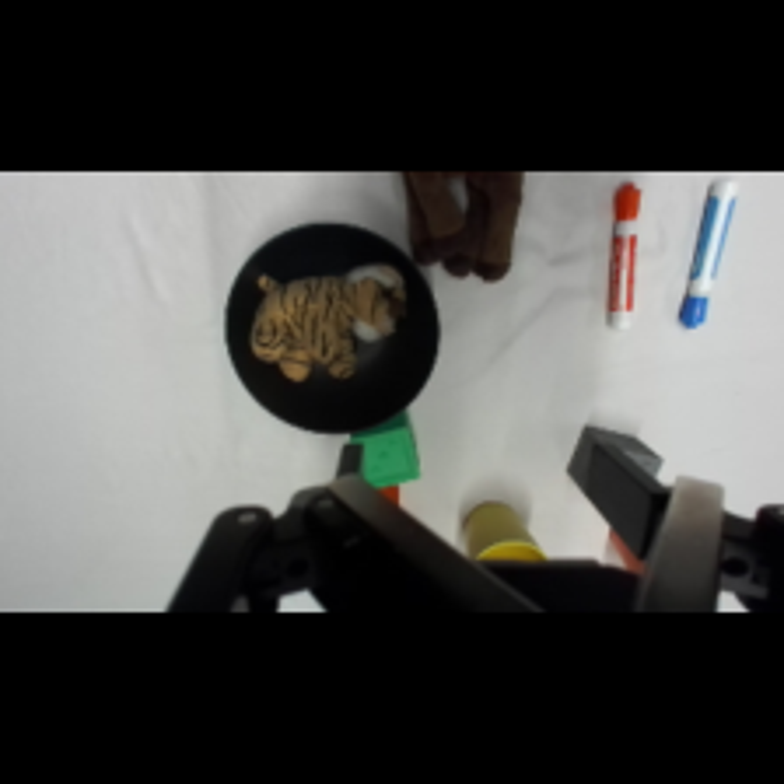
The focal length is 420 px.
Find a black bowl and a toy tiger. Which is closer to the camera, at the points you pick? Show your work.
Black bowl: at (393, 372), depth ≈ 40.2 cm
Toy tiger: at (299, 323), depth ≈ 34.2 cm
Depths: 34.2 < 40.2
Closer: toy tiger
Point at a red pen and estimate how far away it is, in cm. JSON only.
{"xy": [628, 201], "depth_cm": 36.8}
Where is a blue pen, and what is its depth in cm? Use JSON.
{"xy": [722, 201], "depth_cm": 37.0}
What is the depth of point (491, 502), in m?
0.469
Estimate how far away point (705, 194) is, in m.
0.375
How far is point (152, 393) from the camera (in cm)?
42.9
